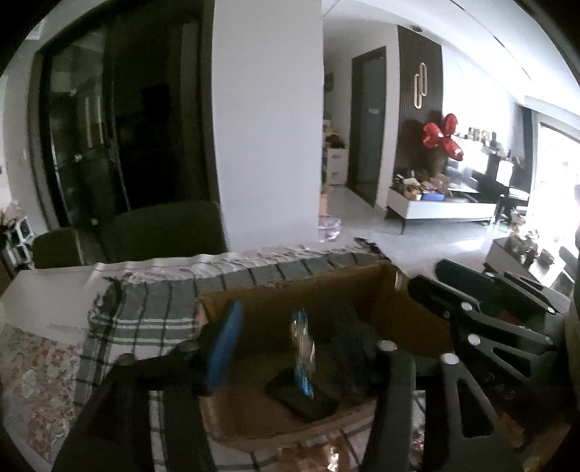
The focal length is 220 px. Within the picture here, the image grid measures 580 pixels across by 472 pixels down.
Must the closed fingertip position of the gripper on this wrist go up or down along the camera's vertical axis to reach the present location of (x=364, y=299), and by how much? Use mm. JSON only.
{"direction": "down", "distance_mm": 35}

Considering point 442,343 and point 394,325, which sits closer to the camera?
point 442,343

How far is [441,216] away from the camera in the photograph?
2029 millimetres

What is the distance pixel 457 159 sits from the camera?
5.634 feet

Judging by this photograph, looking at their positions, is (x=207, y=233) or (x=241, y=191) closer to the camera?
(x=207, y=233)

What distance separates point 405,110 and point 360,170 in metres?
1.252

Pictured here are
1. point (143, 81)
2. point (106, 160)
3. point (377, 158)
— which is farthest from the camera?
point (377, 158)

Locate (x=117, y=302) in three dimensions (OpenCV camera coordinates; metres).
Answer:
(-0.371, 0.121, 0.374)

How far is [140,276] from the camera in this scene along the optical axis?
1.487 feet

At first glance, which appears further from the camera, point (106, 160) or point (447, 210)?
point (447, 210)

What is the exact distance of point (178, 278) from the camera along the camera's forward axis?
456 millimetres

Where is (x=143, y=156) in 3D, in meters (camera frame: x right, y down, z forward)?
(-0.914, -0.575, 1.116)

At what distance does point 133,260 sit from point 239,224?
82.3cm

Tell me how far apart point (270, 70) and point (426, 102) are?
6.112 feet

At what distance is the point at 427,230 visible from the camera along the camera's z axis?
217.8 centimetres

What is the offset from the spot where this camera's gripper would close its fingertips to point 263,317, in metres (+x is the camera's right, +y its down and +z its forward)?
(-0.027, 0.045, 0.114)

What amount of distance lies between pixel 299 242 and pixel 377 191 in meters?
1.597

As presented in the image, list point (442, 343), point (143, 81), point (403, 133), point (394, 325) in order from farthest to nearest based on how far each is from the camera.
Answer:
1. point (403, 133)
2. point (143, 81)
3. point (394, 325)
4. point (442, 343)

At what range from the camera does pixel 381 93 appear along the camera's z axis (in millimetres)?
2020

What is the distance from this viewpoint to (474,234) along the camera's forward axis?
2.150 meters

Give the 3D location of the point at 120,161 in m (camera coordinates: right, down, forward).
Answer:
(-1.077, -0.550, 1.065)

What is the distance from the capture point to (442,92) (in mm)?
1598

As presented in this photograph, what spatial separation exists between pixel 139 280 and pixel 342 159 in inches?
129.83

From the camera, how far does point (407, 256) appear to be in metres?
1.765

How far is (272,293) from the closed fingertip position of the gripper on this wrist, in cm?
10.0

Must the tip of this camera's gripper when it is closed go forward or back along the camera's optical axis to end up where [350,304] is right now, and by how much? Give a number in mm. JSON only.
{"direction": "forward", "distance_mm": 147}

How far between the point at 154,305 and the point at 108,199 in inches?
51.43
